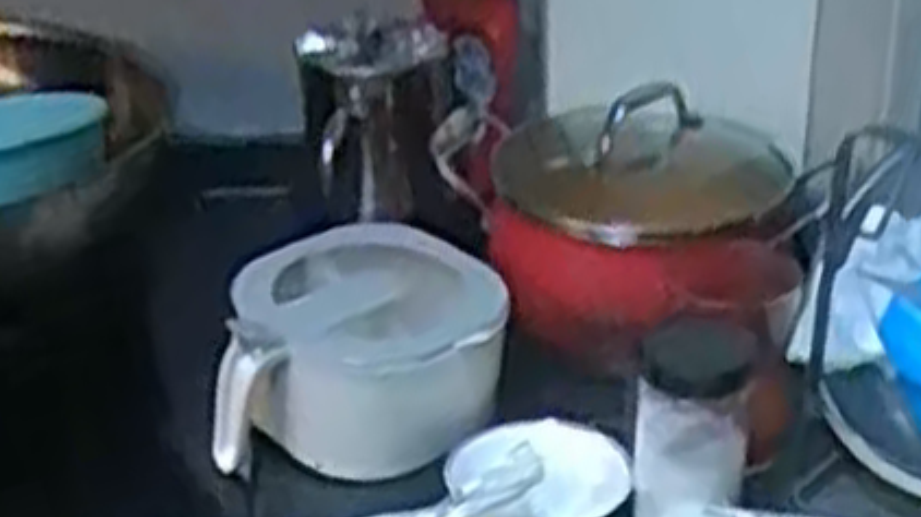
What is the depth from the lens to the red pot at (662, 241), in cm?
97.9
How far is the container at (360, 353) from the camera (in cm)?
92.5
